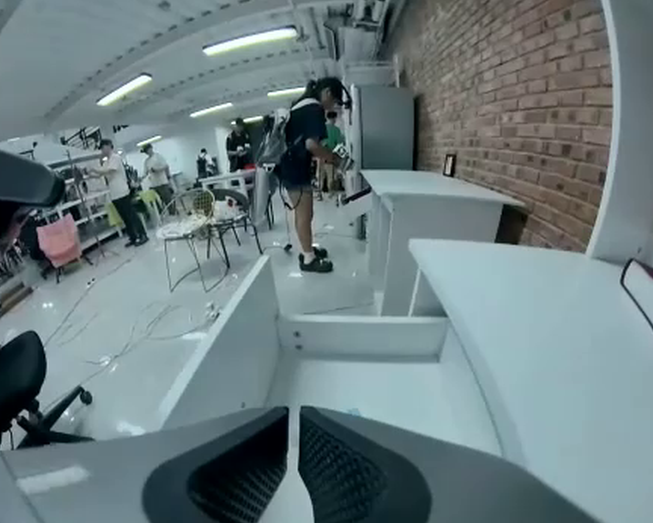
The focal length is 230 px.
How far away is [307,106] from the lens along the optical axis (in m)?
1.31

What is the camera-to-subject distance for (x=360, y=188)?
7.284ft

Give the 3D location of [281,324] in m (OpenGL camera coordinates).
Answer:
(-0.072, -0.102, -0.356)

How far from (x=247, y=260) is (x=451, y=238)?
1.70 metres

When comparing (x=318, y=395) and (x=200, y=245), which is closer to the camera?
(x=318, y=395)

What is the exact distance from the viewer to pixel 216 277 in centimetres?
180.3

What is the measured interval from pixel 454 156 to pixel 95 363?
8.763 ft

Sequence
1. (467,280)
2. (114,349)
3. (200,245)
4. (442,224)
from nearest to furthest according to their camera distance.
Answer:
(467,280) → (442,224) → (114,349) → (200,245)

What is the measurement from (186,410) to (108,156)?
390.7 centimetres

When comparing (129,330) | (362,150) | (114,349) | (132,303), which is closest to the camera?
(114,349)

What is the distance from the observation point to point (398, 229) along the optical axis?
87.3 centimetres

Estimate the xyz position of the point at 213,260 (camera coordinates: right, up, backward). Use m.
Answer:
(-1.110, 0.029, -2.098)

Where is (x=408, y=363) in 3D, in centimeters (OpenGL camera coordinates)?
(14.4, -16.9, -35.7)

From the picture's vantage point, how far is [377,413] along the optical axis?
0.28 m

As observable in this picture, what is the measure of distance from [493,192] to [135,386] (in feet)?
6.67

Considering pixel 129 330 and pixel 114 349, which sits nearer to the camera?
pixel 114 349

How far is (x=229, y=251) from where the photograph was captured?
2.28 meters

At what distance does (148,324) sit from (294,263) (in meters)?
1.25

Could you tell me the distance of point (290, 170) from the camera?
1.45 meters

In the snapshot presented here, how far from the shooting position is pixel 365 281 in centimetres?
163.3

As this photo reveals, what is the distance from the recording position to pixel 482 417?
0.650 feet

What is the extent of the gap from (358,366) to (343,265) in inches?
60.85

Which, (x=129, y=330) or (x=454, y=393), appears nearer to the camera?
(x=454, y=393)
